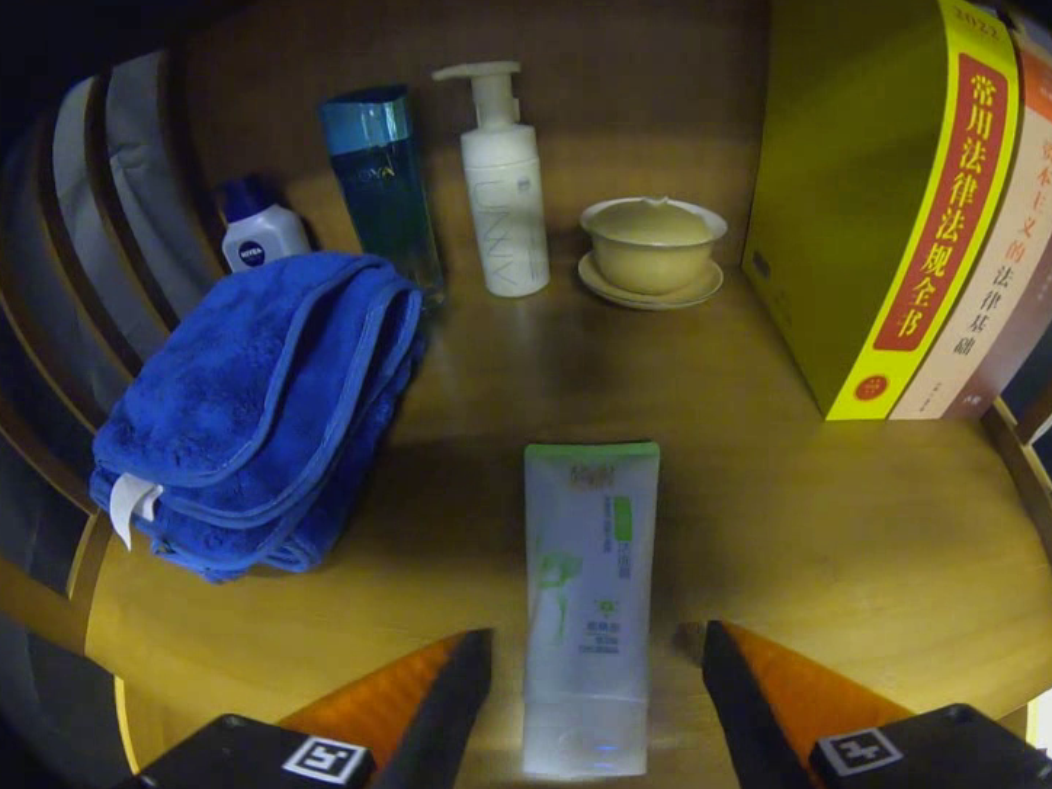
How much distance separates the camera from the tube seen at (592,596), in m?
About 0.152 m.
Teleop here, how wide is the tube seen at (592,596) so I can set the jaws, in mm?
Maybe 41 mm.
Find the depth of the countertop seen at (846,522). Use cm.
18.5 cm, roughly.
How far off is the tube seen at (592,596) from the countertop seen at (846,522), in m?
Straight line: 0.116 m.
